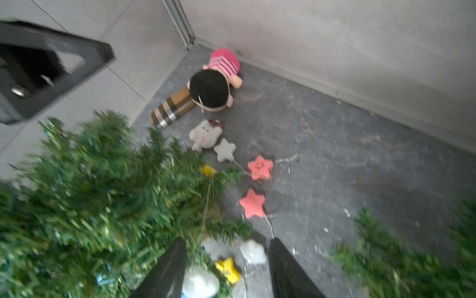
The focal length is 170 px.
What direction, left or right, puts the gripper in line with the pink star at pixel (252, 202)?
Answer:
Should be right.
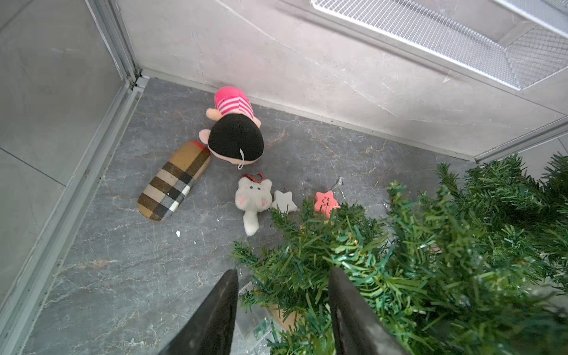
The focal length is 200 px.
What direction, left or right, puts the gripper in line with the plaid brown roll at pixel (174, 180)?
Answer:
Should be left.
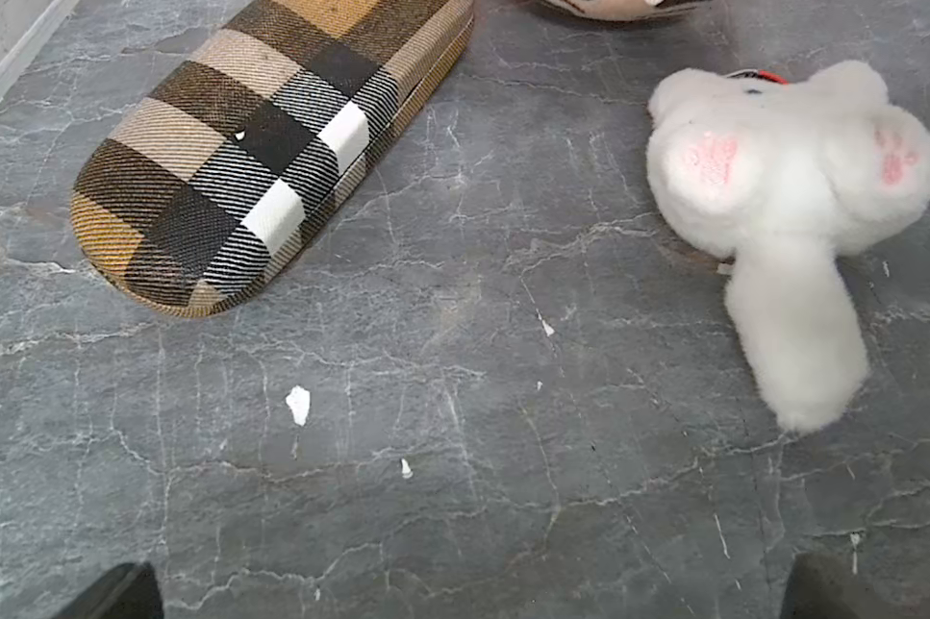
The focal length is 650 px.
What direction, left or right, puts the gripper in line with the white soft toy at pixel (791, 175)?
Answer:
Should be right.
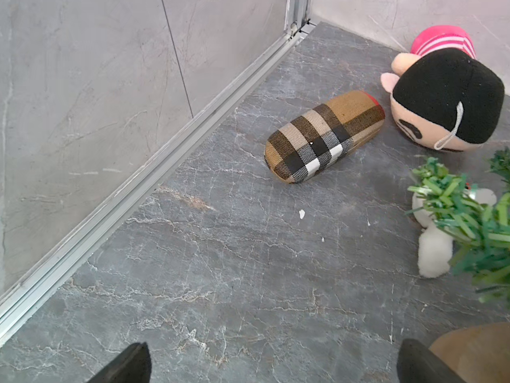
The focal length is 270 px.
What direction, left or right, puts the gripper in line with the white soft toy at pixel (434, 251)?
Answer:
Should be right.
